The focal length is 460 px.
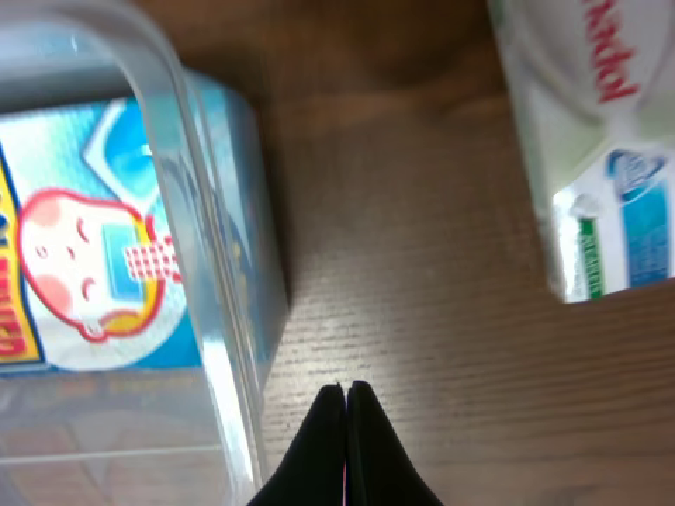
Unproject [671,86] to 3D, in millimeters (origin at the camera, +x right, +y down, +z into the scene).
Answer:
(103, -51, 137)

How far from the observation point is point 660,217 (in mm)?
148

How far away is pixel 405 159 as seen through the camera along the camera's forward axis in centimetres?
18.1

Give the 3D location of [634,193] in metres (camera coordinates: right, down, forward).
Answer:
(0.098, -0.020, 0.147)

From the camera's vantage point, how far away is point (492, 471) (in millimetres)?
219

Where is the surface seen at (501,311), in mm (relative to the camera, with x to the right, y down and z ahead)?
(71, 25, 196)

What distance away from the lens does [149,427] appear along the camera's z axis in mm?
224

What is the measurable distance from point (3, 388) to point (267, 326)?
13.1 cm

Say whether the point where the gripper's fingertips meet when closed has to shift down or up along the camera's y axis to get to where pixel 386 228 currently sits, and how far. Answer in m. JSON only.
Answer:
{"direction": "up", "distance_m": 0.045}

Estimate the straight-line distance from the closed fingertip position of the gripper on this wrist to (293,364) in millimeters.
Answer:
121

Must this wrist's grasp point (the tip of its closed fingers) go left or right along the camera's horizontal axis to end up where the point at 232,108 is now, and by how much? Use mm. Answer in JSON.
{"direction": "left", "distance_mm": 39}

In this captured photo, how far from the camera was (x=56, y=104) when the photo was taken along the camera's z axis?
0.605 ft

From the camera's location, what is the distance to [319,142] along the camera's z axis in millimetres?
183

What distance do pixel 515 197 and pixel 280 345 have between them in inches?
4.69

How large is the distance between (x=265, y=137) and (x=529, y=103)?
99 millimetres

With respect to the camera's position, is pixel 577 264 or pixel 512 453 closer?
pixel 577 264

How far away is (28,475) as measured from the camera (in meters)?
0.238

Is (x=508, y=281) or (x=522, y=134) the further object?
(x=508, y=281)

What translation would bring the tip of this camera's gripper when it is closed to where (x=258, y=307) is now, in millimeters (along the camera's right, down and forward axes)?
(-32, -14, 81)

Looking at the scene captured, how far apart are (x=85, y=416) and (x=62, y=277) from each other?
0.079m

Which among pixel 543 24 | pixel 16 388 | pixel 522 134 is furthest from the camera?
pixel 16 388

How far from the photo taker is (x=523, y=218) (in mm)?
183

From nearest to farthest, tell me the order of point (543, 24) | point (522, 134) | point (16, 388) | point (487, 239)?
1. point (543, 24)
2. point (522, 134)
3. point (487, 239)
4. point (16, 388)

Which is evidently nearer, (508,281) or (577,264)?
(577,264)

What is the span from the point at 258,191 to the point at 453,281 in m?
0.090

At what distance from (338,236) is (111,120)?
0.313ft

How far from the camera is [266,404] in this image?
0.221 m
